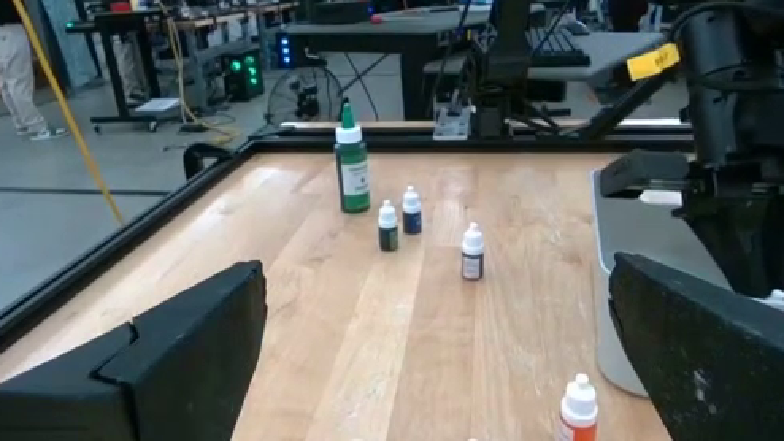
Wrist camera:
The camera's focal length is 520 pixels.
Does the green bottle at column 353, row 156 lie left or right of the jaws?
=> left
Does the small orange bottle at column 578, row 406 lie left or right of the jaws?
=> right
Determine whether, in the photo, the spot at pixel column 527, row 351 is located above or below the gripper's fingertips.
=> below
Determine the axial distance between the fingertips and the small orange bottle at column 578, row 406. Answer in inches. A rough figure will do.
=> 4 in
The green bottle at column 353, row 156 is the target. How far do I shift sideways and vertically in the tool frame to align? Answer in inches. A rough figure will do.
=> left 2 in; down 4 in
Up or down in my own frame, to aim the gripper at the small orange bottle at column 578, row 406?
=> down
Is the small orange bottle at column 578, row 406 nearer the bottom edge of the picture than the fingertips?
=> yes
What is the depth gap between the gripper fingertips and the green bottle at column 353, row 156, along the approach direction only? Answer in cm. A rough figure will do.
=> 43 cm
